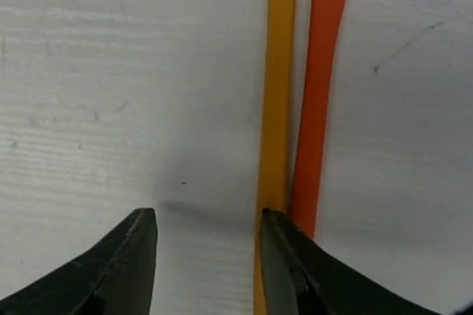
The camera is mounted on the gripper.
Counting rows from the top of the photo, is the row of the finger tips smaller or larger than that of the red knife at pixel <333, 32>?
Larger.

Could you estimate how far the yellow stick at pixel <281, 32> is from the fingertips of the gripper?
About 5.6 cm.

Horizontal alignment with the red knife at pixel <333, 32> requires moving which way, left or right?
Right.

